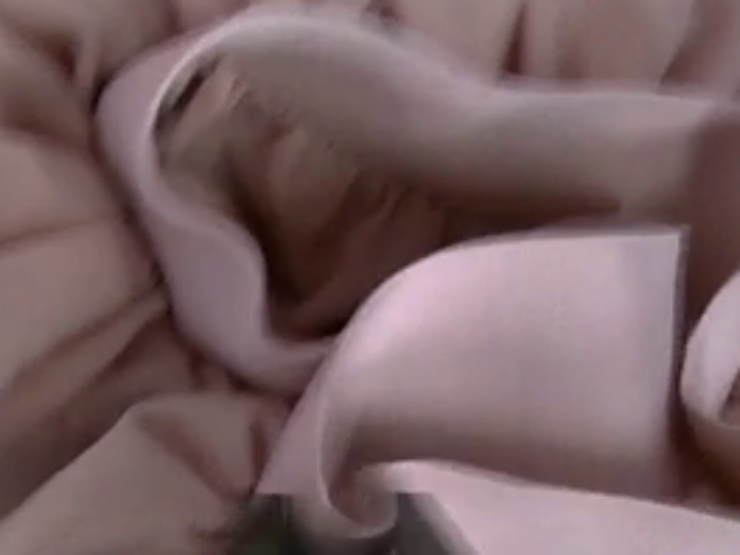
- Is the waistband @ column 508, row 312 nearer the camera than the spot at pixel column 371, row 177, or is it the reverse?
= waistband @ column 508, row 312
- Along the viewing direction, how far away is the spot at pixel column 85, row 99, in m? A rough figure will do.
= 0.18
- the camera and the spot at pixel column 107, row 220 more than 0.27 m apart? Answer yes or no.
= No.
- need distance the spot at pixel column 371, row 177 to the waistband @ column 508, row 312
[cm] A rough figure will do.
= 5
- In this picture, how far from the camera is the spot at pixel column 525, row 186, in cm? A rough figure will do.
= 19
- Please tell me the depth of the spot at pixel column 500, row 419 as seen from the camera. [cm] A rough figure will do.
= 16
